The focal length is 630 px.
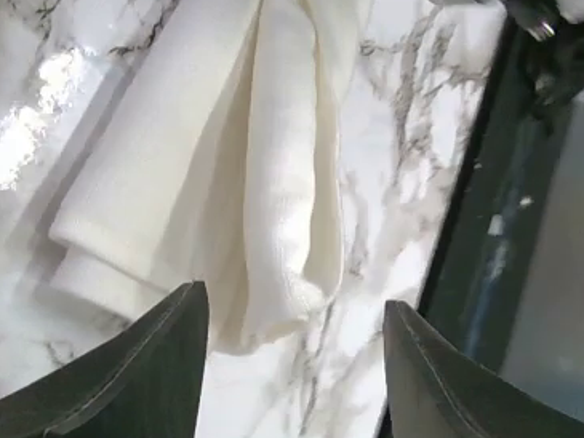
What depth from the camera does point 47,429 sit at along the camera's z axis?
74mm

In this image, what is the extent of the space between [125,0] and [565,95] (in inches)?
16.36

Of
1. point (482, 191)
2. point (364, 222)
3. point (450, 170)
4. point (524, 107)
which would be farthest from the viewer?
point (524, 107)

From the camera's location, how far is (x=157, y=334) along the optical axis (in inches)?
4.53

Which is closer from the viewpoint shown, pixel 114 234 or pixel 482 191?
pixel 114 234

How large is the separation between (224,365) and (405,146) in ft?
0.577

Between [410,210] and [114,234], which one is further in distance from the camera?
[410,210]

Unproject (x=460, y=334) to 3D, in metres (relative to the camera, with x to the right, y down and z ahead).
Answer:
(0.119, 0.082, 0.436)

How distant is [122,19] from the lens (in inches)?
9.30

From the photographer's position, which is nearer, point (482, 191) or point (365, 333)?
point (365, 333)

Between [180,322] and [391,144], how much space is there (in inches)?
10.31

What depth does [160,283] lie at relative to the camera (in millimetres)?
231

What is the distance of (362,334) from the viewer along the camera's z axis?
355 millimetres

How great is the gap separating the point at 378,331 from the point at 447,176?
0.388 feet

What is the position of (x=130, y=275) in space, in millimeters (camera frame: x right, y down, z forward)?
(-56, 20, 220)

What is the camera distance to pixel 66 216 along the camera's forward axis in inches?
8.26

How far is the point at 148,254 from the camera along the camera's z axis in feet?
0.742

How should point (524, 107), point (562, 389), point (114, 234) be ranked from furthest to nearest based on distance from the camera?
point (562, 389)
point (524, 107)
point (114, 234)

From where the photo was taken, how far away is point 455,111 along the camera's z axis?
0.418 m

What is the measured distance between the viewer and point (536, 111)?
503 millimetres

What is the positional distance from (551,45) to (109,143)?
41.2 cm

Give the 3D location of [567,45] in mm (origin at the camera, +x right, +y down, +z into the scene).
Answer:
(232, -146, 519)

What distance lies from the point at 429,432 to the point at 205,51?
192 mm
